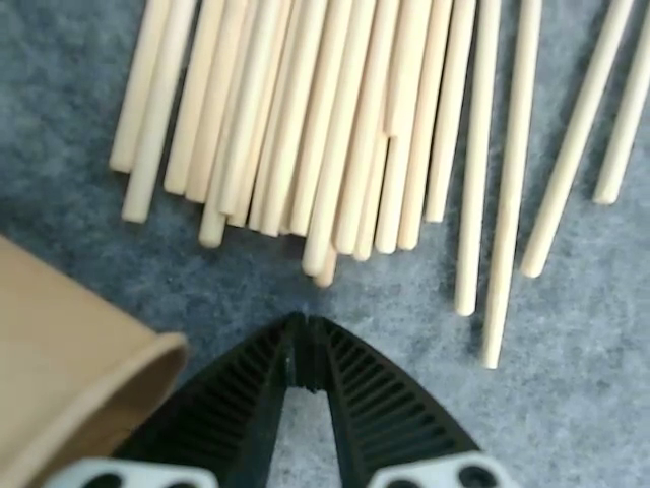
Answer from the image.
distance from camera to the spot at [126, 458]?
7.7cm.

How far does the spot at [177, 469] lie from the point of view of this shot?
7.2cm.

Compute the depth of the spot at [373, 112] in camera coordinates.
13.5cm.

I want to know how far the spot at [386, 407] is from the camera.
9.3cm.

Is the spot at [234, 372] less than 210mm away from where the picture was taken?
Yes.

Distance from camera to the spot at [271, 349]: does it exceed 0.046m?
Yes.

